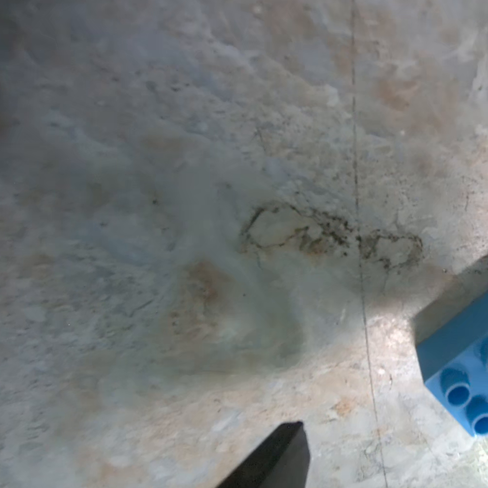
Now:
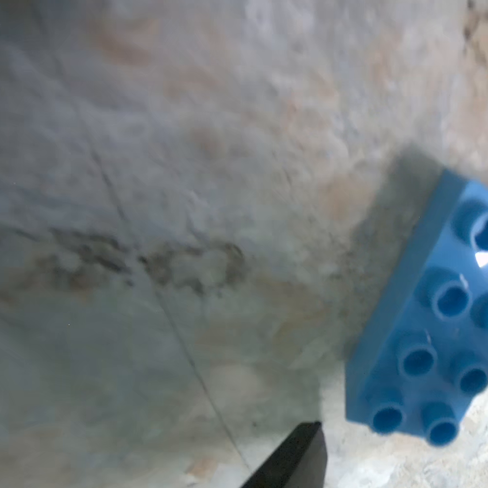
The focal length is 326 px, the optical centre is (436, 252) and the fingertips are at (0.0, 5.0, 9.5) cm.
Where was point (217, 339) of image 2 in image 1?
[387, 305]
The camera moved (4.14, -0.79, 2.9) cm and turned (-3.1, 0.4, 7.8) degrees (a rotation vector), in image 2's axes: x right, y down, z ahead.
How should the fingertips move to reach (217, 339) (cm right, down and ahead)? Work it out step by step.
In image 1: (387, 305)
Lens distortion: small
With the camera's turn undone = (387, 305) rotated by (3.1, -0.4, -7.8) degrees = (391, 293)
Shift in x = 391 - 217 = 174 px
Pixels from centre = 391 - 436 = -45 px
Depth = (focal length * move right - pixels from centre * move ahead) / shift = (326 * 4.14 - (-45) * 2.9) / 174 = (1349.64 - (-130.5)) / 174 = 1480.14 / 174 = 8.5 cm
Right of the camera ≈ -5.7 cm
Down from the camera ≈ 2.1 cm
Offset = (right, down, depth) - fingertips = (-5.7, 2.1, 8.5) - (0.0, 5.0, 9.5) = (-5.7, -2.9, -1.0) cm
Between the fingers? no
